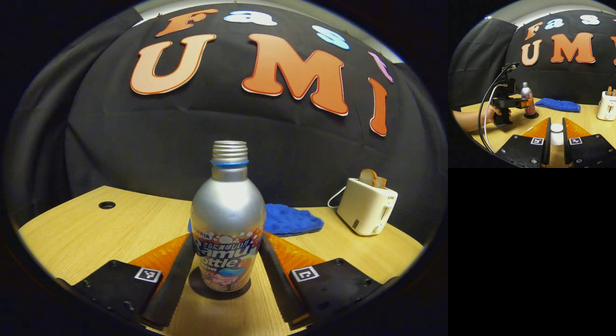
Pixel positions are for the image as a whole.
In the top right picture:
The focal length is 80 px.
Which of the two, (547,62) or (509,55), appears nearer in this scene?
(547,62)

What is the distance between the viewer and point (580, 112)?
39.4cm

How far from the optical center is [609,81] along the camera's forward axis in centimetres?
31.3

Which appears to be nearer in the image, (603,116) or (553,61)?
(603,116)

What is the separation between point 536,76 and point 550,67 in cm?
19.4

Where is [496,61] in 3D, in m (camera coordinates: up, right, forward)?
(0.392, -0.592, 1.022)

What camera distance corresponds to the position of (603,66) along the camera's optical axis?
325 millimetres

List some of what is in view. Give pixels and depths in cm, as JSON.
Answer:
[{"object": "blue cloth", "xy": [558, 105], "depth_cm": 53.0}, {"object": "white teacup lid", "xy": [557, 128], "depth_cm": 10.1}, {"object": "wooden table", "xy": [592, 130], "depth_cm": 19.3}, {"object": "coaster", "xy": [535, 115], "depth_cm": 46.0}, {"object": "white toaster", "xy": [609, 109], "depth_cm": 19.5}]

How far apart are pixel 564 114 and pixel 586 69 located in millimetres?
412

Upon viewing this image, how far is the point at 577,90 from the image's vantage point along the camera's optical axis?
0.519 metres

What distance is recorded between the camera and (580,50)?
433 millimetres

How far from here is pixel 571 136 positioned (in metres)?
0.066

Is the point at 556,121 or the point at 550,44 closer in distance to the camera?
the point at 556,121

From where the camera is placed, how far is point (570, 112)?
0.441m

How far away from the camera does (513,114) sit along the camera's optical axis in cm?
51.6

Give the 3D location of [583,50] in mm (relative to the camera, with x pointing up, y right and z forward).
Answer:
(302, 369, 417)

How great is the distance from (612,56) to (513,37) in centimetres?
148.2

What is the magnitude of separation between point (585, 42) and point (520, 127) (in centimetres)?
80.0
